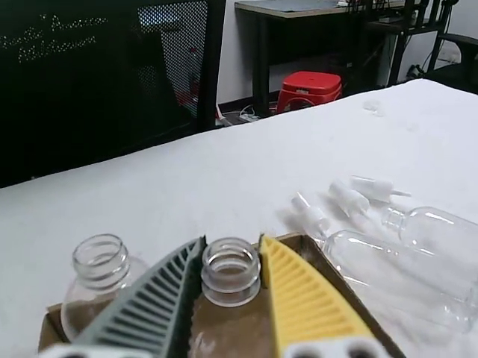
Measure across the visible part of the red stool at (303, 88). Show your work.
Physical size ≈ 32.5 cm
Edges: (279, 94), (340, 81)
Apparent size = √((340 - 279)² + (94 - 81)²) = 62 px
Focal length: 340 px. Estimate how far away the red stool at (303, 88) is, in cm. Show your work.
Depth = focal length · physical size / apparent size = 340 · 32.5 / 62 = 178.2 cm
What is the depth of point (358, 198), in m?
0.373
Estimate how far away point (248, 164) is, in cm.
45.0
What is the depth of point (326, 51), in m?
2.174
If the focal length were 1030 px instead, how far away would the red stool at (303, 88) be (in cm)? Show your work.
Depth = focal length · physical size / apparent size = 1030 · 32.5 / 62 = 539.9 cm
